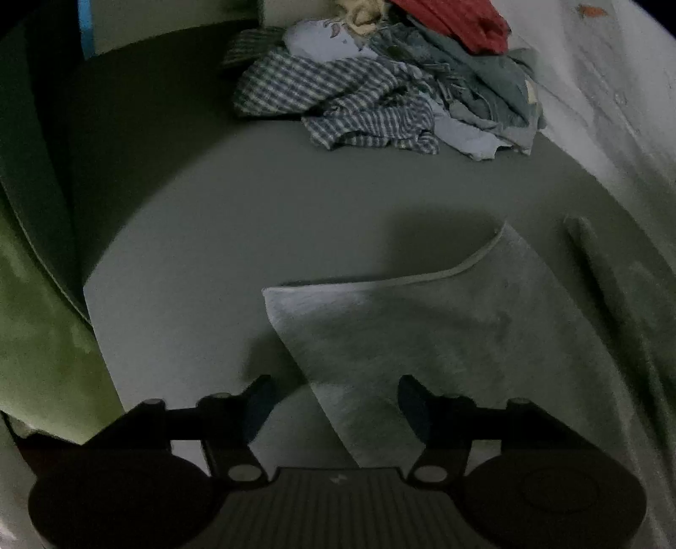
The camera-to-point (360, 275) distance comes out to 0.210 m.
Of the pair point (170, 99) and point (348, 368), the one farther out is point (170, 99).
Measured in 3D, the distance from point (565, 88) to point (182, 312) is 0.703 m.
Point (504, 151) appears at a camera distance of 0.351 m.
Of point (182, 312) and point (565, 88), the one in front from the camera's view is point (182, 312).
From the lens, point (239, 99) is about 0.262 m away.
